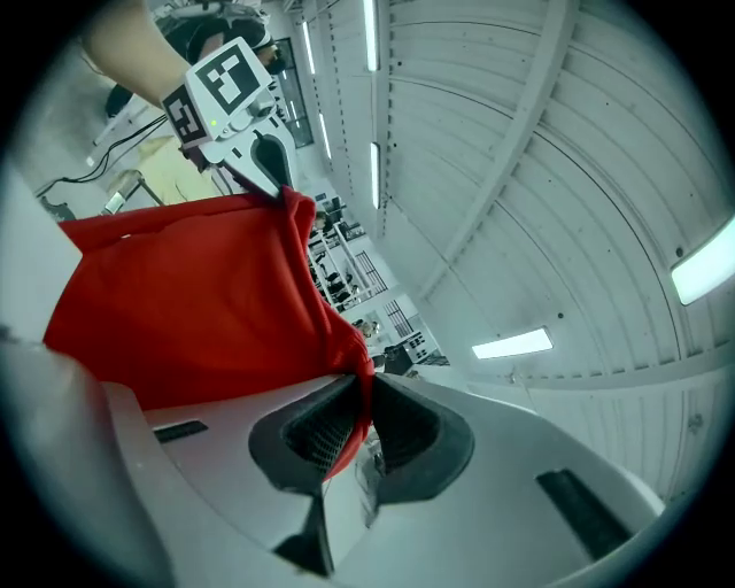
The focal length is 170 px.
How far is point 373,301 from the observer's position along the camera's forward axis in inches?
147.57

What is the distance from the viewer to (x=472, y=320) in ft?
8.01

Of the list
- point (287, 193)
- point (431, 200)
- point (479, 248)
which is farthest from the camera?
point (431, 200)

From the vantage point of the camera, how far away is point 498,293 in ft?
5.79

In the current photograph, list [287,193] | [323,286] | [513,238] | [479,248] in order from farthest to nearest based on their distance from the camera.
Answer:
[323,286] → [479,248] → [513,238] → [287,193]

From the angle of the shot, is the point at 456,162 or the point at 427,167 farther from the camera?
the point at 427,167

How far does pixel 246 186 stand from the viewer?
0.16 metres

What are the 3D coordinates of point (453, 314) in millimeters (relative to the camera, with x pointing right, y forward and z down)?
(1533, 2899, 444)

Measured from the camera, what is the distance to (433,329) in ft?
11.33

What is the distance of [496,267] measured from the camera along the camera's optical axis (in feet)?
5.44

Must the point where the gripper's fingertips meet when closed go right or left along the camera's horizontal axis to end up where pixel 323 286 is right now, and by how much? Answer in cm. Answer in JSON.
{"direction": "left", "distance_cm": 85.1}

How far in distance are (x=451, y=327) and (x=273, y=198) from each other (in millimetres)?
3534

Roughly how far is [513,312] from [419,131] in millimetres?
2415

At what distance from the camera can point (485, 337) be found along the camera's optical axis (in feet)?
7.50

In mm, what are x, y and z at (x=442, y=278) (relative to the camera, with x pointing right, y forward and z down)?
(1257, 2751, -181)

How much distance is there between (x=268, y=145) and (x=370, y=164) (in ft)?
12.00

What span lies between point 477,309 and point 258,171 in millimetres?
2739

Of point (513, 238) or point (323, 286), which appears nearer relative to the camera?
point (513, 238)

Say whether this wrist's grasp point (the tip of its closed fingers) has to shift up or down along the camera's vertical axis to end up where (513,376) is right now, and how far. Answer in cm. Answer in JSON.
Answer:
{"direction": "down", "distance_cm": 98.3}

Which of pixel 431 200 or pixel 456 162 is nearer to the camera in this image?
pixel 456 162

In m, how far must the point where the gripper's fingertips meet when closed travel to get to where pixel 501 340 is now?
1.98

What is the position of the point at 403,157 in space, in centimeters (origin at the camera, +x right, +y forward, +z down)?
(52.8, 214.0, -191.6)

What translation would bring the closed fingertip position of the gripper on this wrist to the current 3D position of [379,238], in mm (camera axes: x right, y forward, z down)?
(316, 4179, -1350)

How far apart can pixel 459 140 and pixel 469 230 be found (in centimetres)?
92.8

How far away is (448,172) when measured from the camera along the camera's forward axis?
163.7 centimetres

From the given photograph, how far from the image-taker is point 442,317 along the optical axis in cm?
332.5

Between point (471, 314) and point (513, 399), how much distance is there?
1.48 meters
